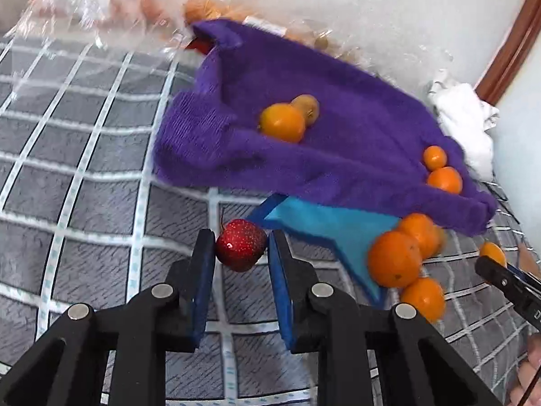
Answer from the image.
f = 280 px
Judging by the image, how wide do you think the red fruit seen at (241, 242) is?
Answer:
2cm
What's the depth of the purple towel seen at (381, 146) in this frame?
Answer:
28cm
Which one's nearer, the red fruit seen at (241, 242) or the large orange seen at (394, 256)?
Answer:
the red fruit
